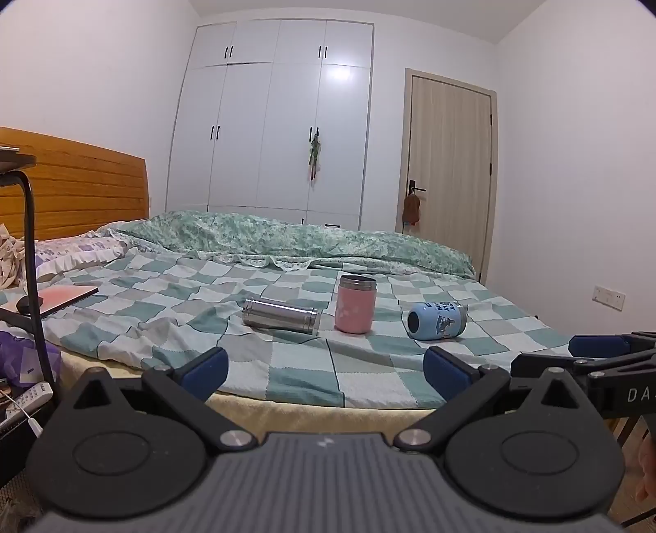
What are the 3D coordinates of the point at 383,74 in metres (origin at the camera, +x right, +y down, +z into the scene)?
(0.448, -1.686, 2.203)

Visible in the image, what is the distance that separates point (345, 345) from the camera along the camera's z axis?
519mm

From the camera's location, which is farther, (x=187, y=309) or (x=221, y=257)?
(x=221, y=257)

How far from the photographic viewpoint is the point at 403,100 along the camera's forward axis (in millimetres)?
2244

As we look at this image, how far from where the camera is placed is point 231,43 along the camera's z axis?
6.959 ft

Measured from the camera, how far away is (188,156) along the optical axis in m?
2.322

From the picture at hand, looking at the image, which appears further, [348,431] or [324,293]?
[324,293]

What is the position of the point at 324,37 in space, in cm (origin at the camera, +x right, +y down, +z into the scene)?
(-5.1, -206.2, 213.1)

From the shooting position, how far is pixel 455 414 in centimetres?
6.8

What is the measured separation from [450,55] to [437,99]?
54.3 centimetres

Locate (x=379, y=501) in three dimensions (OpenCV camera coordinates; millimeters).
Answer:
(9, 40, 43)

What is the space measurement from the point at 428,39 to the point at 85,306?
3.097 metres

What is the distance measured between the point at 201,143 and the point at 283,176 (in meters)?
0.801

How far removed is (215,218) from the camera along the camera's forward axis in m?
1.459

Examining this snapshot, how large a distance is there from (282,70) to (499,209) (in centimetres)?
222.2

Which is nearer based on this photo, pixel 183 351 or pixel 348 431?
pixel 348 431

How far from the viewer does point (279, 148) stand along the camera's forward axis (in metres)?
2.317

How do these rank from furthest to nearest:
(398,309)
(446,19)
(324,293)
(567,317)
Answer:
(446,19), (567,317), (324,293), (398,309)

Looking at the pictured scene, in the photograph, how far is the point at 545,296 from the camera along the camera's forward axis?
68.54 inches

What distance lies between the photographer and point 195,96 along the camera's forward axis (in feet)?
7.288

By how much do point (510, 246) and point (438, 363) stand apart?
2.536 m

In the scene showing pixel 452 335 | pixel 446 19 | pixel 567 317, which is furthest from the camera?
pixel 446 19

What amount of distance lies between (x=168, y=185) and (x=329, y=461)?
2827 millimetres
